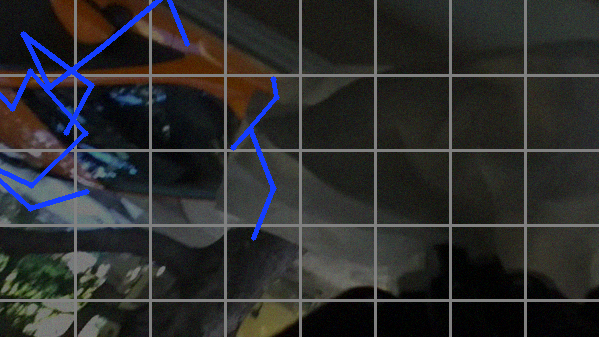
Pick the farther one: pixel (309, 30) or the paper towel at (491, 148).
pixel (309, 30)
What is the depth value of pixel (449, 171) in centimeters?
14.2
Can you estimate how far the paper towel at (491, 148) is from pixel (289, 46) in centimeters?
21.1
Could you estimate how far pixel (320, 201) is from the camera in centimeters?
15.1
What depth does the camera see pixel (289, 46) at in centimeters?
33.3
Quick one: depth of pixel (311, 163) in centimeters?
15.1
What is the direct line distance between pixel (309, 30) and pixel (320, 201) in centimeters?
20.9
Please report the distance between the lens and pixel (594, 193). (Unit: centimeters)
13.4
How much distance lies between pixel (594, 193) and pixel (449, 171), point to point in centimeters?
3.6
